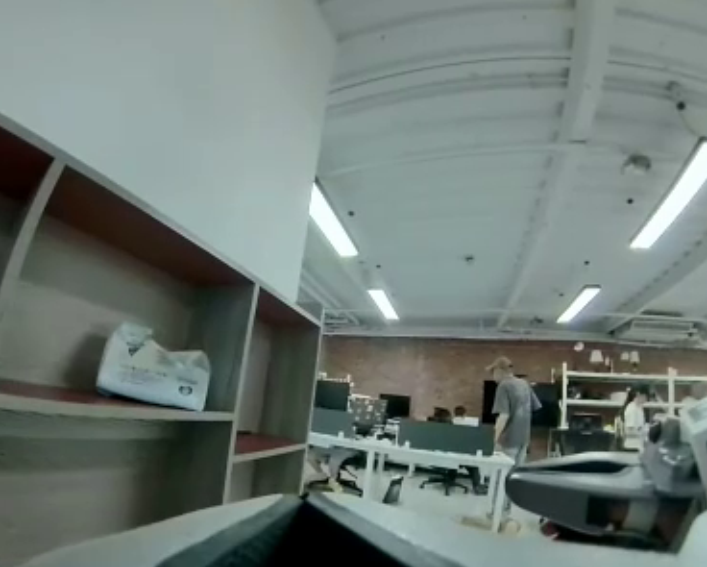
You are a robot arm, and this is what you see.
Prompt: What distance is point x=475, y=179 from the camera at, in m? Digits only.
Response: 2.394

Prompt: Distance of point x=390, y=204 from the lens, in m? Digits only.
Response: 2.794

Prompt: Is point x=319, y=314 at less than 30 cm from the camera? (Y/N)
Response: N

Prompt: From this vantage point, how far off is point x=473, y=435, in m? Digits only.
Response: 2.145

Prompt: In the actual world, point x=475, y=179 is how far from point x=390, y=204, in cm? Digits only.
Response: 77.1

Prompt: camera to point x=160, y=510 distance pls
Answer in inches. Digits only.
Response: 12.2

